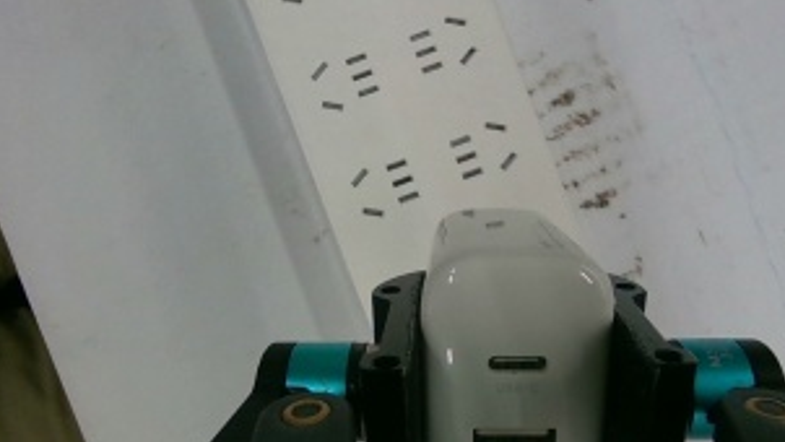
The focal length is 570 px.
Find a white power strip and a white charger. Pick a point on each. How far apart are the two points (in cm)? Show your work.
White power strip: pixel (386, 45), depth ≈ 20.9 cm
White charger: pixel (518, 292), depth ≈ 8.3 cm
Gap in the image plane ≈ 9.5 cm
Depth gap = 20.9 - 8.3 = 12.6 cm
Total distance = sqrt(gap in the image plane^2 + depth gap^2) = sqrt(9.5^2 + 12.6^2) = 15.8 cm
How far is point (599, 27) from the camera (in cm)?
24.0
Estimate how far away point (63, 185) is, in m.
0.234
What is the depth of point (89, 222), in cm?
23.4
